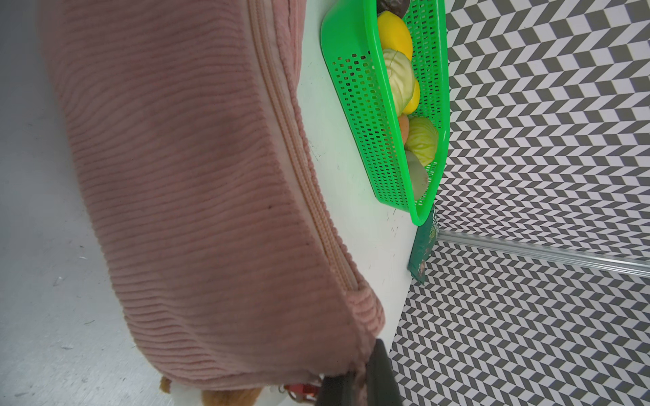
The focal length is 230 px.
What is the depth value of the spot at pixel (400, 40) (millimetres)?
310 millimetres

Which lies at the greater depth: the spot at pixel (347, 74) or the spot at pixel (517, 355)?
the spot at pixel (517, 355)

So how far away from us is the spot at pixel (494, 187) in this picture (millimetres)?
672 millimetres

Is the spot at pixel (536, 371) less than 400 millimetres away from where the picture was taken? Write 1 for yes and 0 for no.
0

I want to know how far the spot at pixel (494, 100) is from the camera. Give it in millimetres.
492 millimetres

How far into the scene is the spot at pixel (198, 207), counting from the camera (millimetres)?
90 millimetres

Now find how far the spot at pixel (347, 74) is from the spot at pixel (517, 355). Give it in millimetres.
856 millimetres

